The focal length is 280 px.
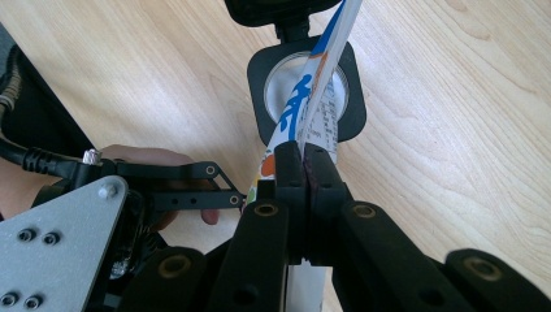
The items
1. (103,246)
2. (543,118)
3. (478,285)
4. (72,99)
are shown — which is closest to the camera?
(478,285)

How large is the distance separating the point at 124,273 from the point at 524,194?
1.081 ft

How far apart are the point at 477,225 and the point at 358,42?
20.5 cm

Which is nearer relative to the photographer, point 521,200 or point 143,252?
point 143,252

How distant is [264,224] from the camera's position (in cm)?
6.7

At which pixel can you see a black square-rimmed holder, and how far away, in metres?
(260, 83), 0.191 metres

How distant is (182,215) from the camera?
282mm

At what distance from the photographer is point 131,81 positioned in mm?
284

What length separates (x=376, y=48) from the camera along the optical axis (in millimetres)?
265

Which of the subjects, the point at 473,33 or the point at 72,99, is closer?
the point at 473,33

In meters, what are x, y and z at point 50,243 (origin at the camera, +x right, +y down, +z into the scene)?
(-0.081, 0.032, 0.101)

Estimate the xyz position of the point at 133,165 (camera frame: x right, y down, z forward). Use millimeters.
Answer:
(-76, 5, 151)

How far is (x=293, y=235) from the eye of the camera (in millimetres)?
81

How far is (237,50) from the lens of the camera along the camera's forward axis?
0.275 metres

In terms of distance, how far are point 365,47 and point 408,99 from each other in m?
0.063

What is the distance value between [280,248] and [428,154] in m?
0.250

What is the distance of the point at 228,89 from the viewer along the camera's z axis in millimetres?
276

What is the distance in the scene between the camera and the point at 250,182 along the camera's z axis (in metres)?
0.276
